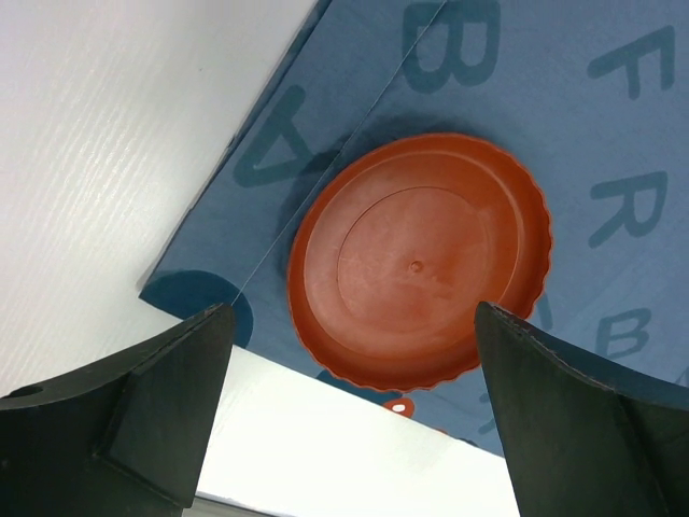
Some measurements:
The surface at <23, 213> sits 0.216m from the camera.
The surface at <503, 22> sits 0.227m from the camera.
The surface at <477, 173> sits 0.255m from the camera.
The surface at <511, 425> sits 0.114m from the camera.
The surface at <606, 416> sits 0.071m from the camera.
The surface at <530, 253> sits 0.283m from the camera.
